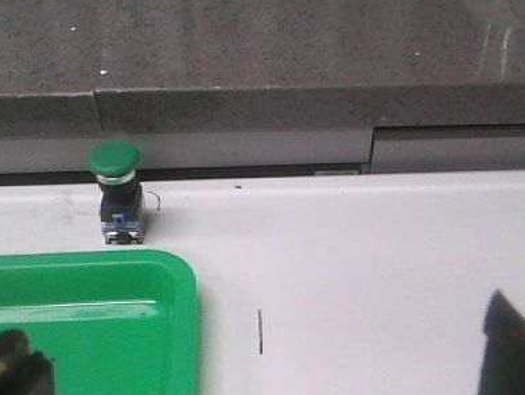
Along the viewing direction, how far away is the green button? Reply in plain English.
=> Judging by eye, the green button is 19.0 inches from the camera.
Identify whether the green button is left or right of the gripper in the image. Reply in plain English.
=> The green button is positioned to the gripper's left.
